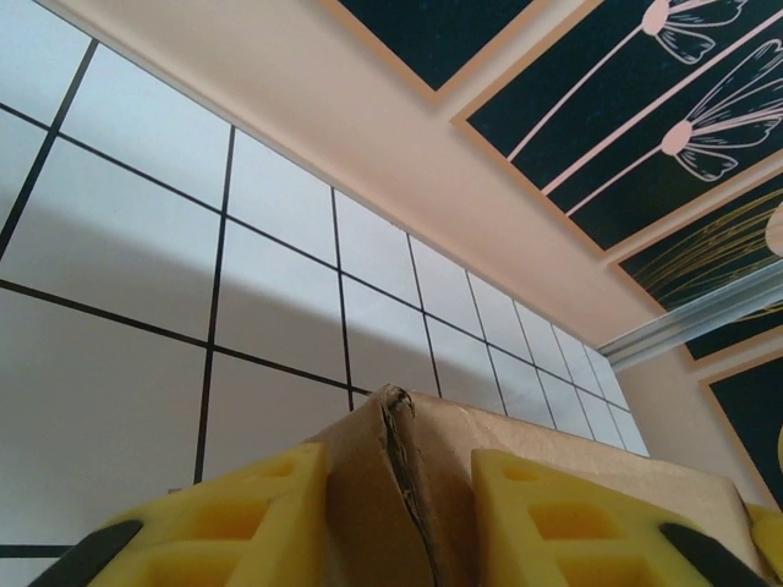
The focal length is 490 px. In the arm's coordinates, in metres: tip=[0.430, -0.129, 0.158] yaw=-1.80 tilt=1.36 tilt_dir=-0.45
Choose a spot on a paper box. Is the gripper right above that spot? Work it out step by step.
Paper box: pixel (368, 491)
Going straight down, the gripper lands at: (396, 472)
Error right in the image ≈ -0.010 m
Error up in the image ≈ -0.007 m
Image right, in the arm's axes = (cos(yaw), sin(yaw)) = (cos(-1.80), sin(-1.80)) = (-0.227, -0.974)
Image up, in the arm's axes = (-sin(yaw), cos(yaw)) = (0.974, -0.227)
Move = error right * image right + error up * image up = -0.010 * (-0.227, -0.974) + (-0.007) * (0.974, -0.227) = (-0.005, 0.011) m
Goal = tip + move = (0.430, -0.129) + (-0.005, 0.011) = (0.425, -0.118) m
Length of the move = sqrt((-0.005)^2 + 0.011^2) = 0.012 m
Lined up (within 0.02 m)? 0.012 < 0.02, so yes
